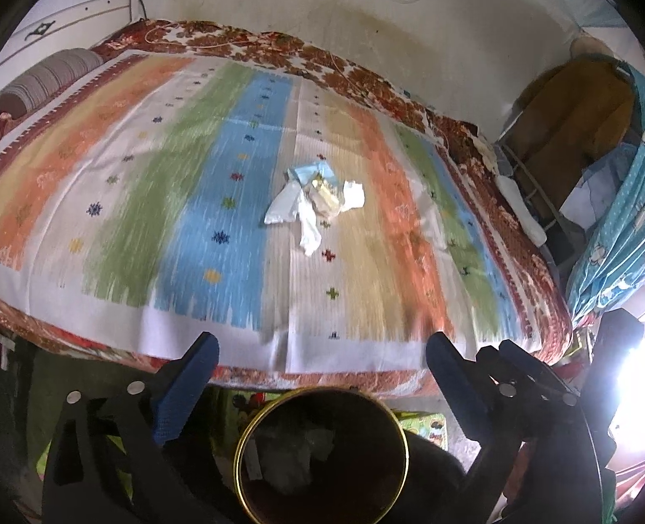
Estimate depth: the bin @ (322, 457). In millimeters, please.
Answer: around 415 mm
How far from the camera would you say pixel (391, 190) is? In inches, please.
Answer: around 20.9 in
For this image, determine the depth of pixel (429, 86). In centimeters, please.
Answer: around 99.9 cm
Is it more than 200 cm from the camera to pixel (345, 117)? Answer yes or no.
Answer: no
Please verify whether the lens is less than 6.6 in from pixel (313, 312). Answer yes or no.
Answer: no
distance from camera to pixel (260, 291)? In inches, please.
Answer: around 11.3 in
